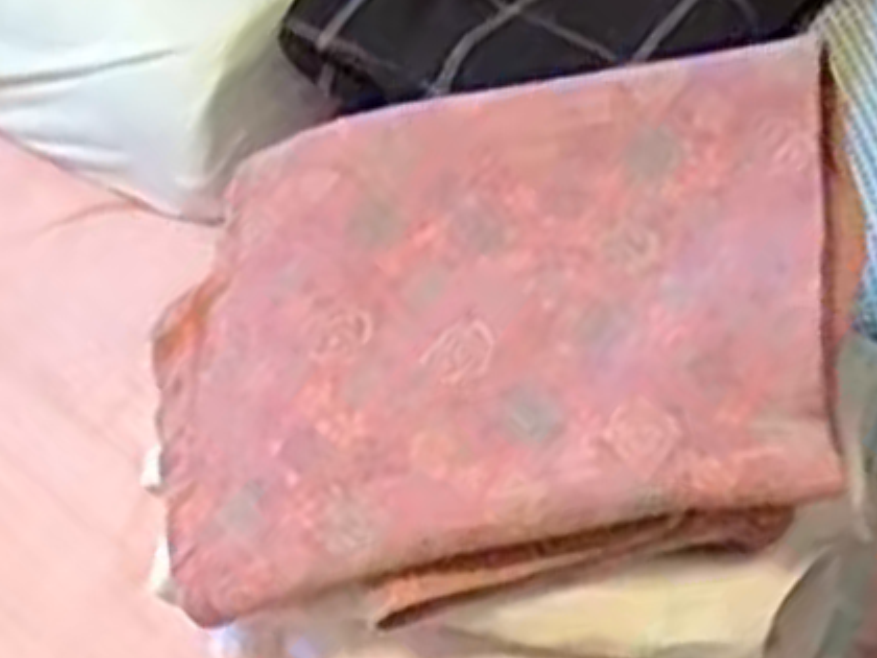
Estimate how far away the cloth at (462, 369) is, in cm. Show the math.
Edge pixels: (153, 383), (859, 259)
Physical size ≈ 28.0 cm
Size in pixels = √((859 − 153)² + (383 − 259)²) = 717 px
Focal length ≈ 1550 px
Depth = focal length × physical size ÷ size in pixels = 1550 × 28.0 ÷ 717 = 60.5 cm
